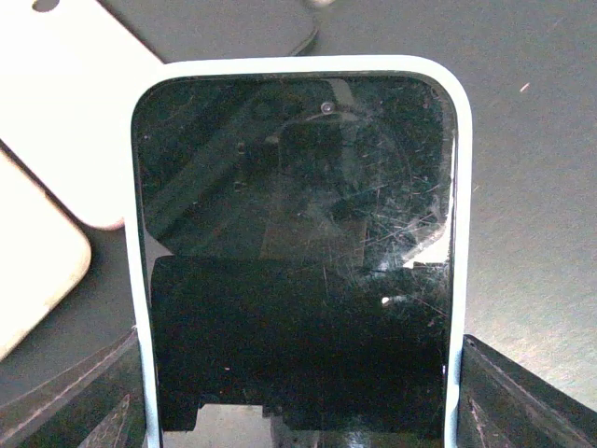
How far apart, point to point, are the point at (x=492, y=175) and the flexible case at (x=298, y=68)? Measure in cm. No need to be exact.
A straight line from the point at (x=492, y=175) to the flexible case at (x=298, y=68) would be 14 cm long.

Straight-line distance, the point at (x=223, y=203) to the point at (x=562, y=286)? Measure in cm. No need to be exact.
As the crow flies, the point at (x=223, y=203) to the point at (x=562, y=286) is 17 cm.

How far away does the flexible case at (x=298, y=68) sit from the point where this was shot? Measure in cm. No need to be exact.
From the lens, the flexible case at (x=298, y=68) is about 7 cm away.

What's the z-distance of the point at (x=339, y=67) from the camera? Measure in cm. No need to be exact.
From where the picture was taken, the point at (x=339, y=67) is about 7 cm away.

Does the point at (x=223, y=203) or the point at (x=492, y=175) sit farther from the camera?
Comparing how far the point at (x=223, y=203) and the point at (x=492, y=175) are from the camera, the farther is the point at (x=492, y=175).

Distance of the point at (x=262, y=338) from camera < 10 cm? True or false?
True.

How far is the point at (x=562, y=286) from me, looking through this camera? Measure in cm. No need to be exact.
The distance between the lens and the point at (x=562, y=286) is 17 cm.

